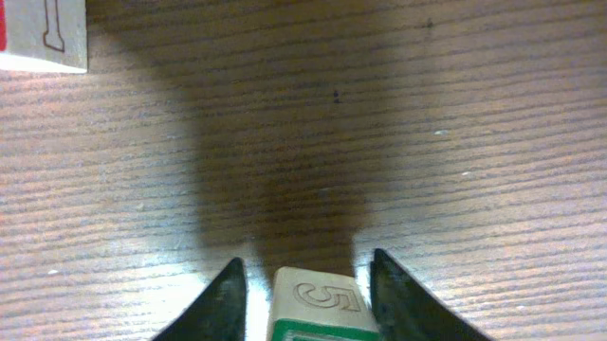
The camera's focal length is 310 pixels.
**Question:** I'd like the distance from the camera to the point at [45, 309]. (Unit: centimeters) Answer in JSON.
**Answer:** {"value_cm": 11}

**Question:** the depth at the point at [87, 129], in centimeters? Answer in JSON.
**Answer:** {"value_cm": 10}

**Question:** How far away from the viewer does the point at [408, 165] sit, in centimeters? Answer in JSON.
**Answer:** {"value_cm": 11}

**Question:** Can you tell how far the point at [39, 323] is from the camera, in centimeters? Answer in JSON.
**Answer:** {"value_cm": 11}

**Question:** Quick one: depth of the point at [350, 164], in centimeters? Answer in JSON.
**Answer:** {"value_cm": 11}

